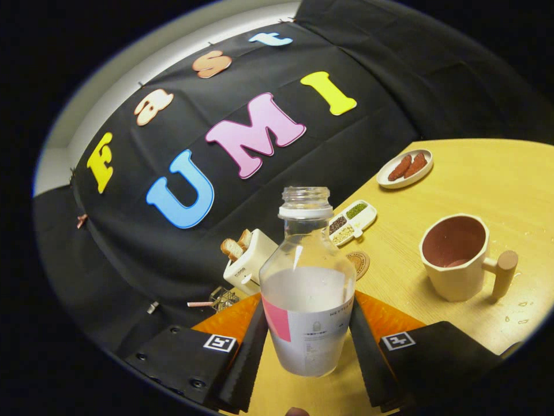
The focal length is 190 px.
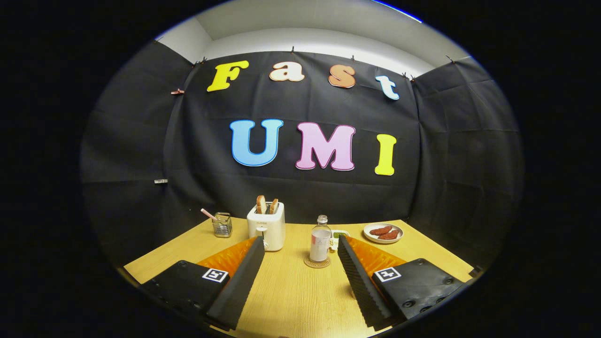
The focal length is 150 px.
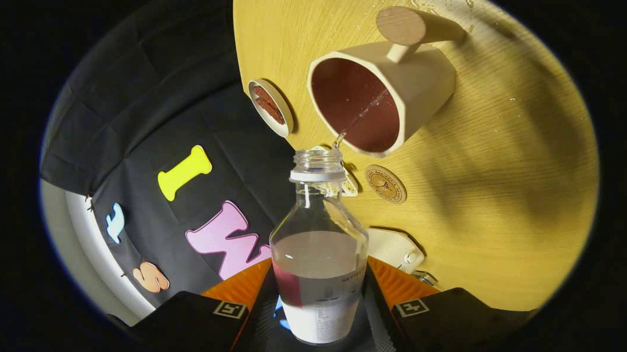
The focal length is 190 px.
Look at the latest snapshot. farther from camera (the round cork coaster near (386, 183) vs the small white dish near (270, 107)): small white dish
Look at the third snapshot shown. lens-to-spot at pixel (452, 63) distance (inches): 4
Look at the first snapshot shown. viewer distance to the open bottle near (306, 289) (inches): 4
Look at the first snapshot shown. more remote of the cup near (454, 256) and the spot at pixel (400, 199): spot at pixel (400, 199)
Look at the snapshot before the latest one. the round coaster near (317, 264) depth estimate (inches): 16
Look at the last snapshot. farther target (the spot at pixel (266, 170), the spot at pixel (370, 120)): spot at pixel (266, 170)
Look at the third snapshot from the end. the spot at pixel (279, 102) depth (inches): 27
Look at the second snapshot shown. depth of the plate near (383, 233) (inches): 23
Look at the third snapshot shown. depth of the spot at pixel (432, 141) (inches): 7
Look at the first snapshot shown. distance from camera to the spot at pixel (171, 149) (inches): 27
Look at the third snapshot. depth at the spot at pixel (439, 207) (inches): 10
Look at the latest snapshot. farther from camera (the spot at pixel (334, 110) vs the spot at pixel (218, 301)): spot at pixel (334, 110)
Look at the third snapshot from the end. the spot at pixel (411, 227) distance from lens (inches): 13
